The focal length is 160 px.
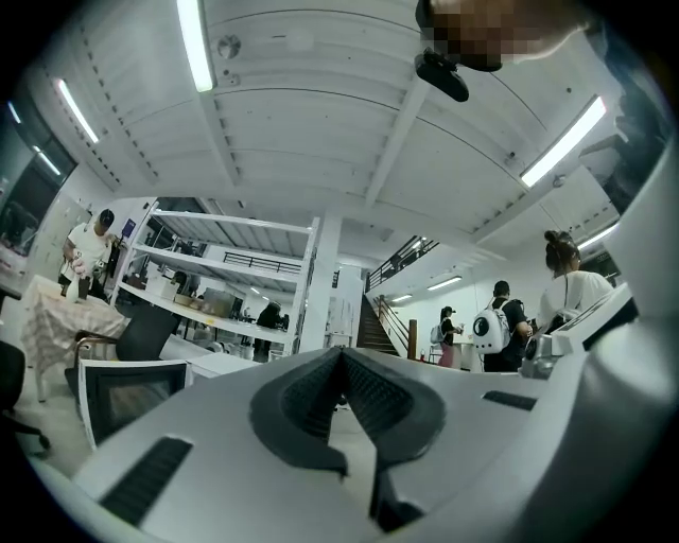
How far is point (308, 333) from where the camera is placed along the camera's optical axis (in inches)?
54.68

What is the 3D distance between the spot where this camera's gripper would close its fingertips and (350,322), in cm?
362.8

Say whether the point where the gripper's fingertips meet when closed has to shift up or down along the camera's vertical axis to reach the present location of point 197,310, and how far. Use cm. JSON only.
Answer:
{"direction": "down", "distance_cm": 32.1}

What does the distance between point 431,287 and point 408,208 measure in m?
2.969

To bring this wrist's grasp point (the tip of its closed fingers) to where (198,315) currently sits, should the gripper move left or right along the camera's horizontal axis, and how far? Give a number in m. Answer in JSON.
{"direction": "left", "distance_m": 0.991}

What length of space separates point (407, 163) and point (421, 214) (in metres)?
0.901

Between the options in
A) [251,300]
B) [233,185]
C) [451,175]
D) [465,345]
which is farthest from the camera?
[251,300]

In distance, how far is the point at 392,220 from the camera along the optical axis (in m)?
2.105

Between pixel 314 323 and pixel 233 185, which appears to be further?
pixel 233 185

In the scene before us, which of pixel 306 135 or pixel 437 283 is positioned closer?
pixel 306 135

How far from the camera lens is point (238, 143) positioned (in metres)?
1.394

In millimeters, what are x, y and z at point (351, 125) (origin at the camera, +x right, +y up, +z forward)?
(115, 1385, 1216)

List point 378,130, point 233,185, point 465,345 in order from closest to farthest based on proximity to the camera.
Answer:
point 378,130
point 233,185
point 465,345

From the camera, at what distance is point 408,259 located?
4.750m

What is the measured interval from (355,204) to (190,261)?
193.4 cm

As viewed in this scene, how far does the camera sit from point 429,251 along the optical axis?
127.28 inches

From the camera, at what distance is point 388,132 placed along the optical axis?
1.219 meters

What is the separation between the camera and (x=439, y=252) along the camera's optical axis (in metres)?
3.128

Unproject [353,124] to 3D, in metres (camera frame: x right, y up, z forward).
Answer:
(0.134, 1.388, 1.204)

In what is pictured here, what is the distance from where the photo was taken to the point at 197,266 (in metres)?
1.207

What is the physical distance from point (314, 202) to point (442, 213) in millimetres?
1869

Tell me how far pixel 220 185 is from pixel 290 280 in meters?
2.102

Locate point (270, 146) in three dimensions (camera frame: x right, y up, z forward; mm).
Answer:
(-789, 1411, 1470)

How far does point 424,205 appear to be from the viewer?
200.1 cm

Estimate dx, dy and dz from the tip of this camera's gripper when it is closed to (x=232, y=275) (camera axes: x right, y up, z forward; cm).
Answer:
(-98.6, 1.4, 120.6)

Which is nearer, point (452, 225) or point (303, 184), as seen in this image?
point (303, 184)

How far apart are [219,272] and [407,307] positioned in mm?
5702
